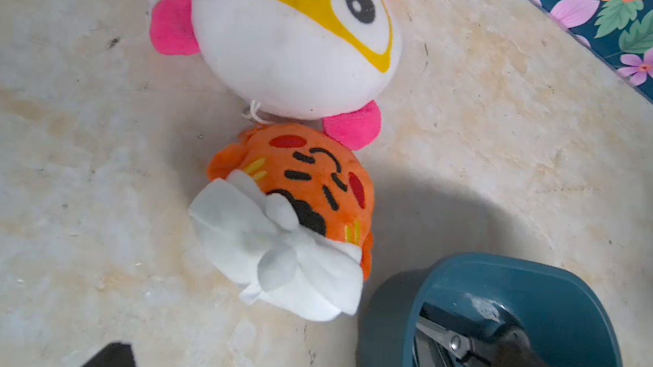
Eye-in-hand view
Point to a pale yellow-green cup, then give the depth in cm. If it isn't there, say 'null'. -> null
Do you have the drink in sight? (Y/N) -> N.
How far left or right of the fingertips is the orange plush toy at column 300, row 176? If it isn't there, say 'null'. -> Left by 1.0 cm.
